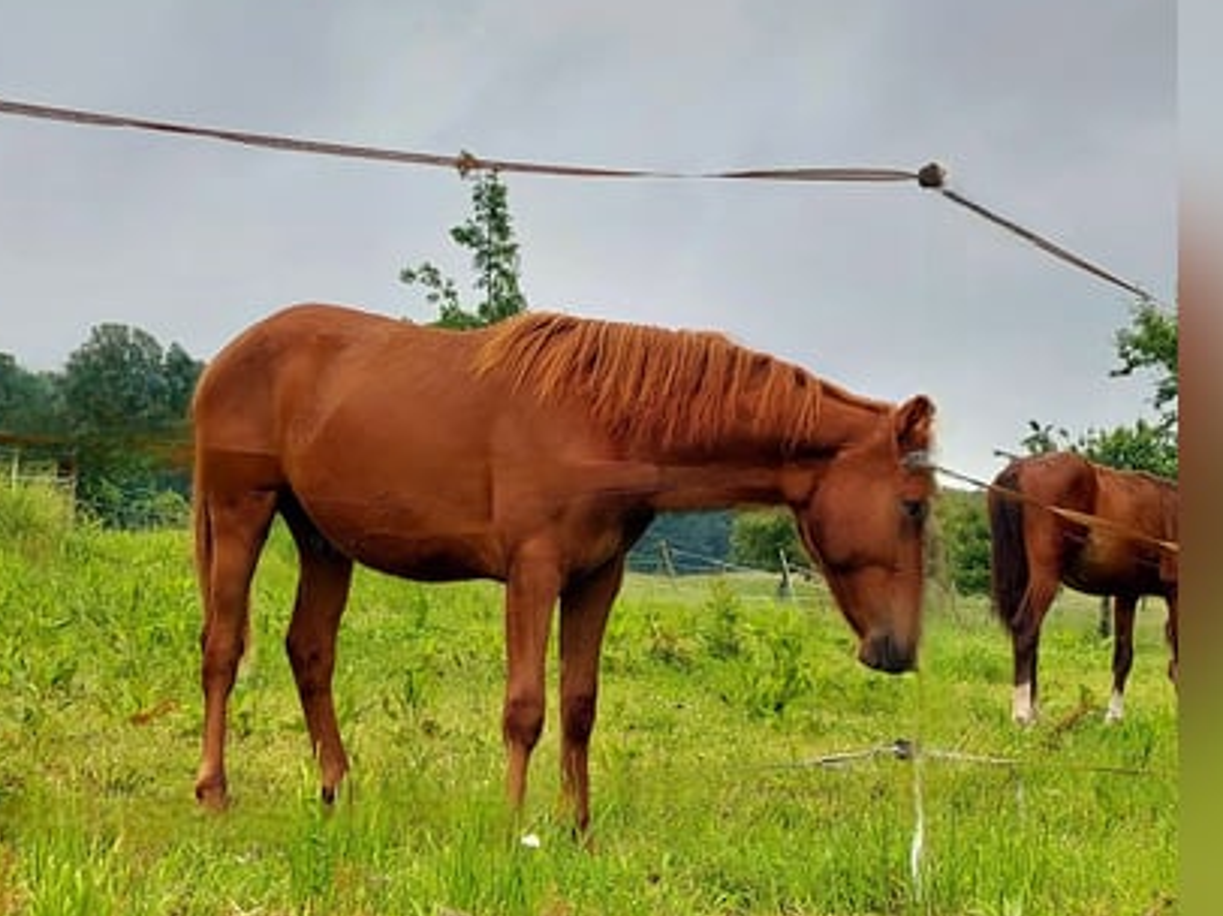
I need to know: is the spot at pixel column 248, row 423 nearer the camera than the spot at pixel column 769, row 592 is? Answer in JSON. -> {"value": true}
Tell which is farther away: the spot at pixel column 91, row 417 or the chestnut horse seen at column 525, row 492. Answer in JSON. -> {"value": "chestnut horse seen at column 525, row 492"}
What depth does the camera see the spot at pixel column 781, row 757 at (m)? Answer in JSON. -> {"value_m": 4.33}
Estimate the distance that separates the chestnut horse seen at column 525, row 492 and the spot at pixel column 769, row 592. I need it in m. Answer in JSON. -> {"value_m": 0.84}
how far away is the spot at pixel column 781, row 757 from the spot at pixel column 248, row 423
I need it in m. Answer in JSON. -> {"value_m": 1.75}
